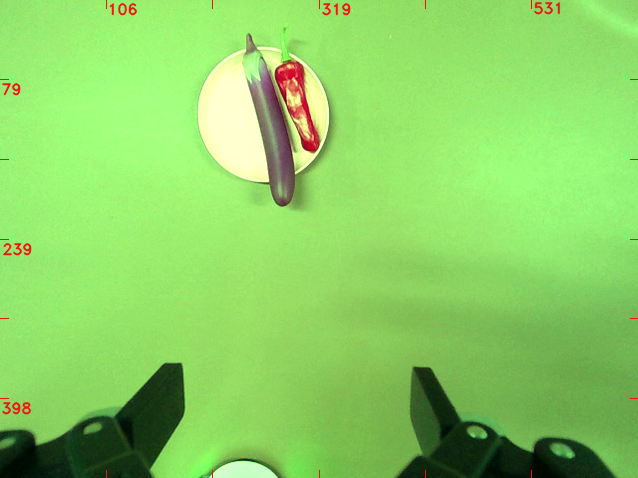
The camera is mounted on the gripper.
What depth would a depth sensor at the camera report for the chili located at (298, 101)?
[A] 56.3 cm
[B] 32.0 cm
[A] 56.3 cm
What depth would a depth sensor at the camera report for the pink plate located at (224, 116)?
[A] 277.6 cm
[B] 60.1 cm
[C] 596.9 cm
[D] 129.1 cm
[B] 60.1 cm
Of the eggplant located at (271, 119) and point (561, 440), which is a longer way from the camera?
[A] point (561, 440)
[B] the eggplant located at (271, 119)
[B] the eggplant located at (271, 119)
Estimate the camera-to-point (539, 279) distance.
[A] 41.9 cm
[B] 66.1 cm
[B] 66.1 cm
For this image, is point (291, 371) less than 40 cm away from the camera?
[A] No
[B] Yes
[A] No
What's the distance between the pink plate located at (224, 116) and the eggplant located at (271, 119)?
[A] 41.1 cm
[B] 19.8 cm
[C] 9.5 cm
[C] 9.5 cm
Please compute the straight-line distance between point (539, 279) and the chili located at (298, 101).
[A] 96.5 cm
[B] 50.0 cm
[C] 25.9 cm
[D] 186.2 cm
[B] 50.0 cm
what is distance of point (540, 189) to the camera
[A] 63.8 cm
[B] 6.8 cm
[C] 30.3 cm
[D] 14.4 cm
[A] 63.8 cm
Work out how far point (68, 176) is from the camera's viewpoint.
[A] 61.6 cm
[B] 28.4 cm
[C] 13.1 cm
[A] 61.6 cm
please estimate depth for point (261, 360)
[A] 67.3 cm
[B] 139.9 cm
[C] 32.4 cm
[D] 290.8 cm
[A] 67.3 cm
